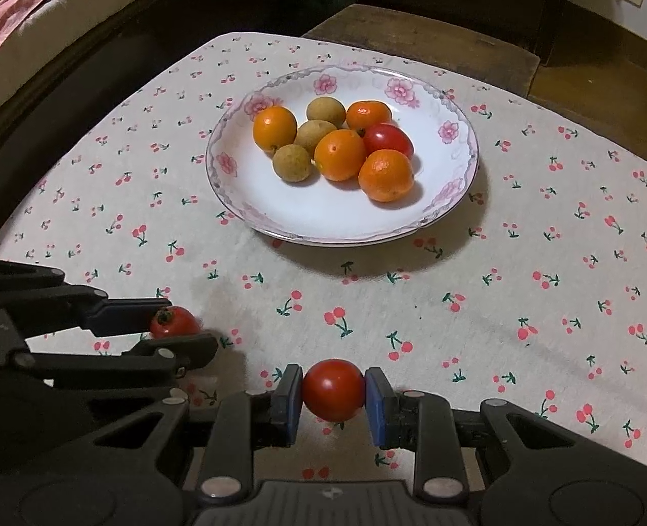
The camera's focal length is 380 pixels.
Operator: Which is closer to where the photo was taken from, the spot at x=526, y=114 or the spot at x=126, y=265?
Robot: spot at x=126, y=265
Operator: what depth is the spot at x=421, y=117 at
(Unit: mm) Digits only.
Robot: 280
Operator: Depth estimate for the spot at x=545, y=142, please. (Unit: mm) Digits only.
Robot: 276
Operator: Which is nearer to the camera, would you say: the spot at x=523, y=316 or the spot at x=364, y=221?
Robot: spot at x=523, y=316
Operator: How far is the spot at x=526, y=114 to the spot at x=205, y=225, in mm? Digits only.
Robot: 291
Operator: Quick one: depth of the spot at x=205, y=225, in mm? Digits only.
Robot: 260
Operator: Can you measure the spot at x=421, y=117 to the spot at x=523, y=316, in mm? Digits only.
Robot: 171
